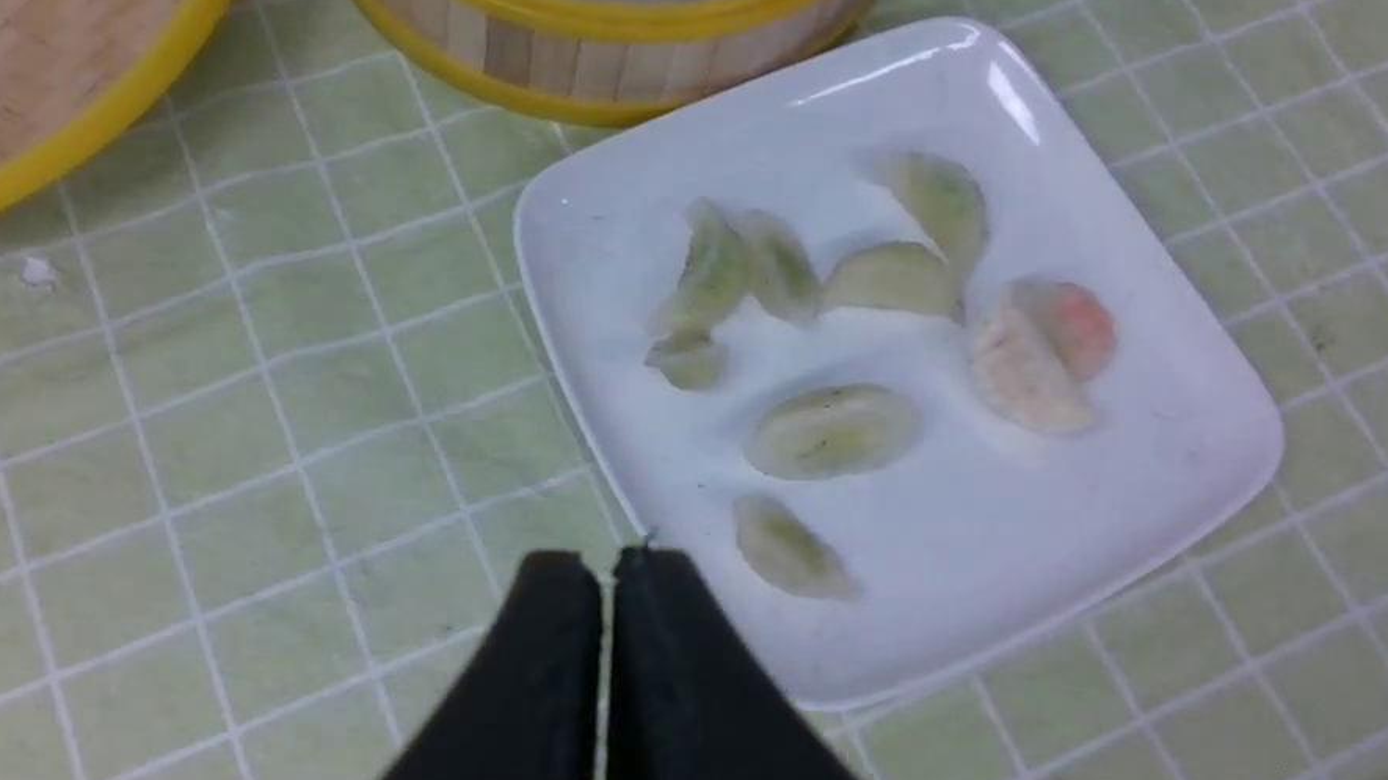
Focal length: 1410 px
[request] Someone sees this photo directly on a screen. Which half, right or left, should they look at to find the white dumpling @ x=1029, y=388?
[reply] Right.
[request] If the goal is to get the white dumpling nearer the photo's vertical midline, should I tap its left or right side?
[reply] Right.
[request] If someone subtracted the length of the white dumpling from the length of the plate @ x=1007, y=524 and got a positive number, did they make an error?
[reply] No.
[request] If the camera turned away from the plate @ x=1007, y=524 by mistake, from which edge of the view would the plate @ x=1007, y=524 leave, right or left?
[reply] Right.
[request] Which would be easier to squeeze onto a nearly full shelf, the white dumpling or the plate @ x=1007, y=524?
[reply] The white dumpling.
